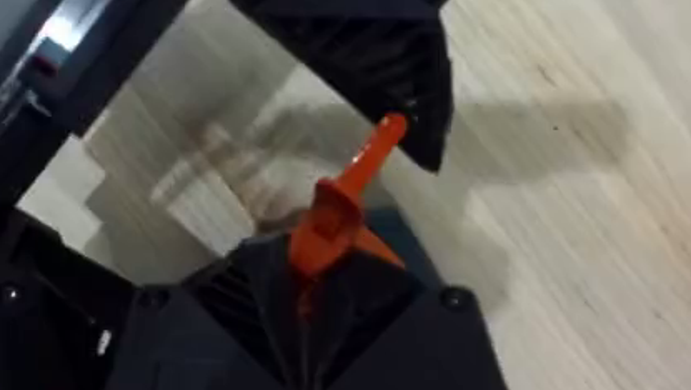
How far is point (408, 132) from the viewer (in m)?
0.192

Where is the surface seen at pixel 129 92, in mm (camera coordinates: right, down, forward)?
(-101, -48, 279)

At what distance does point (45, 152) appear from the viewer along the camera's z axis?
0.137 m

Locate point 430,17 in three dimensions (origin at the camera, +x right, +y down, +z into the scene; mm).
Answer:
(22, -47, 163)

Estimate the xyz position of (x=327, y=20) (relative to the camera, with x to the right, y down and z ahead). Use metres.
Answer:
(-0.005, -0.045, 0.159)

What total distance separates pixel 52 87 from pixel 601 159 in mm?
236

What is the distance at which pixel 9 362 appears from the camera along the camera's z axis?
6.46 inches

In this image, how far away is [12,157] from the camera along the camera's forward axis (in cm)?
13.3

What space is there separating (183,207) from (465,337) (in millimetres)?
181

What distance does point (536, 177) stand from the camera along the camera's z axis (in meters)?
0.283

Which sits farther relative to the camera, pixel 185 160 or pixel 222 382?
pixel 185 160

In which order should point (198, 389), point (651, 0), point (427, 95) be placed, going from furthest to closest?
point (651, 0)
point (427, 95)
point (198, 389)

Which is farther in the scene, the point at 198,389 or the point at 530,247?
the point at 530,247

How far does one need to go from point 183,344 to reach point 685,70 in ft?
0.829

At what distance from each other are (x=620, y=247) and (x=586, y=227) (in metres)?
0.017

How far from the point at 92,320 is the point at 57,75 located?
78 mm

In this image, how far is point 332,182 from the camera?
0.192 meters

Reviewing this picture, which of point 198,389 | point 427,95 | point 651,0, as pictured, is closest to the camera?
point 198,389

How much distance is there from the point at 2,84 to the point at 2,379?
0.089m

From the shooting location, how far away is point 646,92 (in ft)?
0.923

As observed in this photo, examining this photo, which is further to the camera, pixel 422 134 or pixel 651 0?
pixel 651 0

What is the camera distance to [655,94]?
0.923 ft

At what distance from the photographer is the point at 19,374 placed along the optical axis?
0.545 feet
